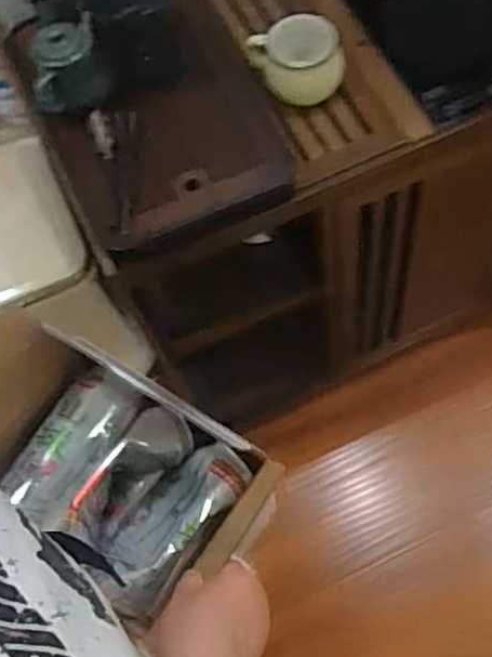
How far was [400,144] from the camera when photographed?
851 millimetres

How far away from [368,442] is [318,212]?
62.1 cm

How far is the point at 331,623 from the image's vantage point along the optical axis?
1222 mm

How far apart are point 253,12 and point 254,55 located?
0.368ft

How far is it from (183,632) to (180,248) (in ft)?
1.655

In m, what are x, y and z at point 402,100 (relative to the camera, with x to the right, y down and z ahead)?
(0.199, -0.278, 0.887)

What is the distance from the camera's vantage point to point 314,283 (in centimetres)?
101.5

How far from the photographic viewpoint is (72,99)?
880 mm

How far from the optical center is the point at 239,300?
1.041 meters

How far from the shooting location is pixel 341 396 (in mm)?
1415

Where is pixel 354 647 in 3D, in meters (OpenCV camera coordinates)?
(0.197, 0.582, 1.196)

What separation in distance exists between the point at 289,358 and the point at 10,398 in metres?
0.703

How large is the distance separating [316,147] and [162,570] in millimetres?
546

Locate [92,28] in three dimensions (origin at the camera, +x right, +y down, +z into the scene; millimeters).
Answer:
(-169, -338, 886)

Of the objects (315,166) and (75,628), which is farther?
(315,166)

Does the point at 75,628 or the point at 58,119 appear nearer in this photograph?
the point at 75,628

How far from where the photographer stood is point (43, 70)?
865mm

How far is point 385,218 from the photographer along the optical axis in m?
0.988

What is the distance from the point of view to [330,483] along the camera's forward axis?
1.350 meters

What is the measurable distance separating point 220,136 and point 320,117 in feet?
0.434
